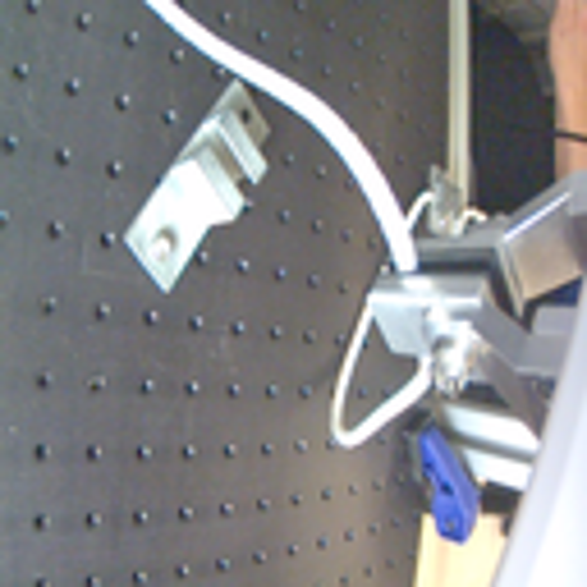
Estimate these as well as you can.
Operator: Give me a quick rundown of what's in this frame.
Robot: A dark board with a regular grid of small holes fills most of the view, with a silvery metal bracket mounted on it. A thick white cable curves down from the top to a cluster of metal parts on the right, where a thinner white loop hangs. There's also a blue piece near the lower right and what looks like a bit of skin at the top right edge.
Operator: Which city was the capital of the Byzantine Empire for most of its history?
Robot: Constantinople was its capital for most of its history.
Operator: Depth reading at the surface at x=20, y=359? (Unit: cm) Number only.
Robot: 18.5
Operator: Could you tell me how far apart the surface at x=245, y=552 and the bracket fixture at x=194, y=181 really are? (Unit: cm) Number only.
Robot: 15.6
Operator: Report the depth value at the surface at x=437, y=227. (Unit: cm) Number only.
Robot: 35.7
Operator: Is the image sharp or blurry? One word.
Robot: Blurry
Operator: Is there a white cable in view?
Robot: Yes, a white cable curves down from the top of the frame.
